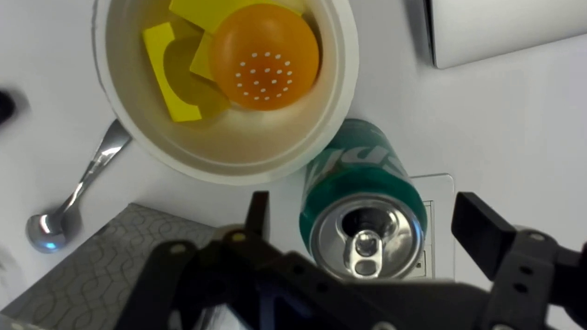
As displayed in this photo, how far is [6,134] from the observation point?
288 millimetres

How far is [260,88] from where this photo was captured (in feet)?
0.702

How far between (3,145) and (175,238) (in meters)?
0.172

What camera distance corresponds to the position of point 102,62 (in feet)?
0.649

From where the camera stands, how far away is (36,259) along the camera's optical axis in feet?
1.088

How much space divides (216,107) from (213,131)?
0.019m

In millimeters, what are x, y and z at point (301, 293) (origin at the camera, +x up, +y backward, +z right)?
(-31, -83, 2)

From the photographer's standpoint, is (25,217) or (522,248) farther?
(25,217)

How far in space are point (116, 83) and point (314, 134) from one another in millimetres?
121

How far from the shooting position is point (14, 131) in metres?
0.287

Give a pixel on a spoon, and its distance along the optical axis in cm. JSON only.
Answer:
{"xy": [90, 173], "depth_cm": 29.0}

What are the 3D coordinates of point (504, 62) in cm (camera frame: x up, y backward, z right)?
(7.3, -24.1, 15.0)

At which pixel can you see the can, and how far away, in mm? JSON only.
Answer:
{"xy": [364, 178], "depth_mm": 156}

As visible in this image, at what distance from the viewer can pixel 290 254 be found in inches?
3.90

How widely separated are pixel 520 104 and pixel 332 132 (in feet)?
0.515

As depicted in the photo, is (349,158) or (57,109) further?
(57,109)

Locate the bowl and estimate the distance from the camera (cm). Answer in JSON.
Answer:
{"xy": [228, 148], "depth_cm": 23.2}

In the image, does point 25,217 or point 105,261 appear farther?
point 25,217

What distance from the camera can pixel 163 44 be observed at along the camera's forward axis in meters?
0.206

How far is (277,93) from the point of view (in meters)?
0.218
